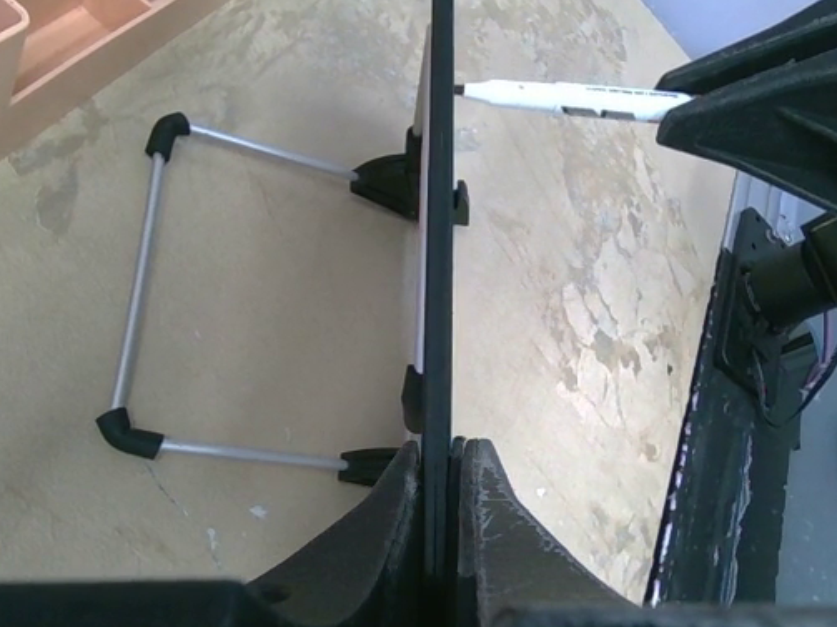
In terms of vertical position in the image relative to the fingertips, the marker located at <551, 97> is further up.
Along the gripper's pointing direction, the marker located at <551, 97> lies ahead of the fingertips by 0.125 metres.
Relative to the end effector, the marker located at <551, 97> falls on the right.
